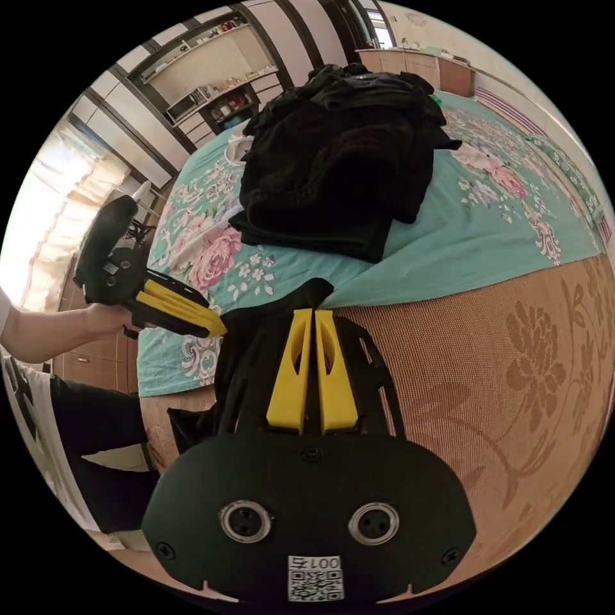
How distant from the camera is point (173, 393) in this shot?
0.23 metres

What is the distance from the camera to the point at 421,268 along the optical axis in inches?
6.62

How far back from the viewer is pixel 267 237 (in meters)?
0.22

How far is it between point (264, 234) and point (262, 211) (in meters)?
0.04

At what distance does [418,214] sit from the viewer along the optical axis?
19.6 centimetres

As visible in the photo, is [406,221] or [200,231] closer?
[406,221]

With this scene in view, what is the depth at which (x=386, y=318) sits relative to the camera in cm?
18.4

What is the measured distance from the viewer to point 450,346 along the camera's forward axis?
0.16m

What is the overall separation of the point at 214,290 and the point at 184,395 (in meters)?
0.17

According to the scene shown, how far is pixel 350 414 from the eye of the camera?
0.06 metres

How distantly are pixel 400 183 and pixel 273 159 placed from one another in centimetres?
22.3

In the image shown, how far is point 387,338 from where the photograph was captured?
17.9 centimetres

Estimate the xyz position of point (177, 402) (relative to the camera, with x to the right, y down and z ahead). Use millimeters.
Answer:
(-212, 143, 225)

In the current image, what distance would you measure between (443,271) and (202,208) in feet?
1.60

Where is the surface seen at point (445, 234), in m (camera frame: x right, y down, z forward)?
(0.176, -0.102, 0.178)

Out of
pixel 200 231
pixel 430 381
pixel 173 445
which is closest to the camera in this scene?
pixel 430 381

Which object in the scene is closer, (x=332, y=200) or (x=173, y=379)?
(x=332, y=200)

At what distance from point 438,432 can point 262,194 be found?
339 mm

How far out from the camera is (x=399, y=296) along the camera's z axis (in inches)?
7.02

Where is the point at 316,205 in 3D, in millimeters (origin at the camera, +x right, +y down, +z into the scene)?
(8, -116, 173)

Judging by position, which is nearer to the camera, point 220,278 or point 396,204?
point 396,204

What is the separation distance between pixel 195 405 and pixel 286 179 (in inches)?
14.14

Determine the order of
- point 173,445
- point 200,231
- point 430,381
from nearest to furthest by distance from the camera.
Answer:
point 430,381 < point 173,445 < point 200,231
